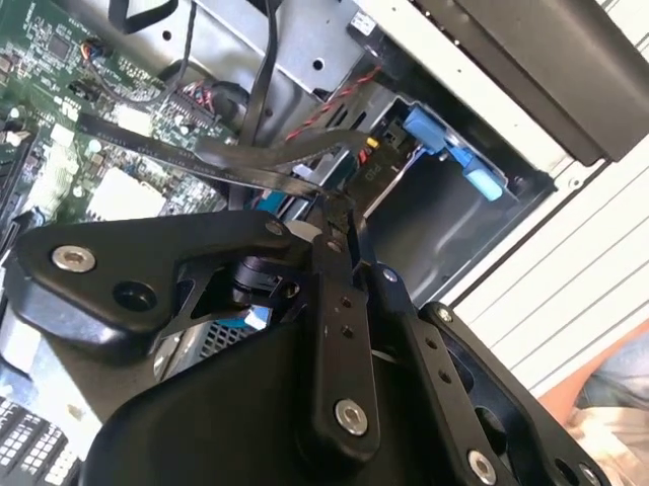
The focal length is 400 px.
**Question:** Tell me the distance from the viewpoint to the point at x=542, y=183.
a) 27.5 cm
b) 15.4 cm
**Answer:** b)

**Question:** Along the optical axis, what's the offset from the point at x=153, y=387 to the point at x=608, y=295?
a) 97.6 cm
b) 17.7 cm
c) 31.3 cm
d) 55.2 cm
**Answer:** c)

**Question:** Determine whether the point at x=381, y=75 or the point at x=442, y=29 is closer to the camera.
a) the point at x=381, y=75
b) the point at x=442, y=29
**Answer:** b)

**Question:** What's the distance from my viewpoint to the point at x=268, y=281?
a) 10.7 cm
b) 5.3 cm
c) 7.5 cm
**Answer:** a)

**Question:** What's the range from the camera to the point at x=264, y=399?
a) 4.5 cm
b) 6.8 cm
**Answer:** b)

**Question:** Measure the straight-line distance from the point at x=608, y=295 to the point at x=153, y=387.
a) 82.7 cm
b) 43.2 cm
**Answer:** b)

